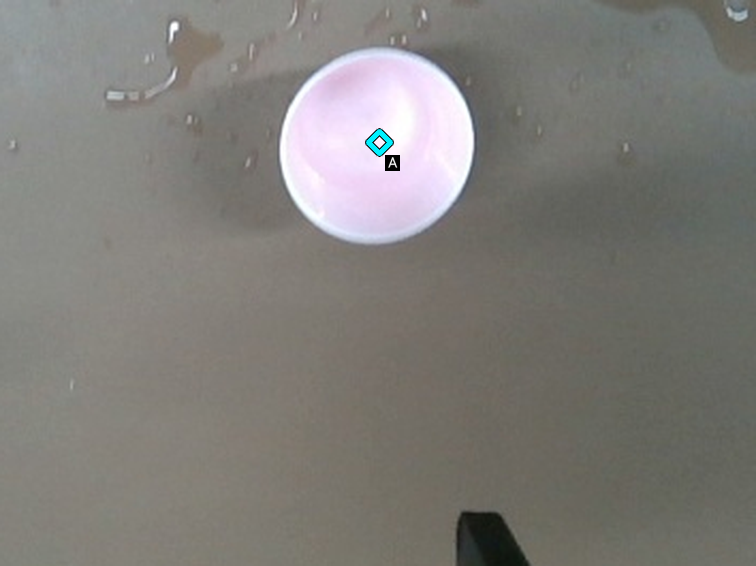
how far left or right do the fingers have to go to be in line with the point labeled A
Right 6 cm.
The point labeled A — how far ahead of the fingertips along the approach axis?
22 cm.
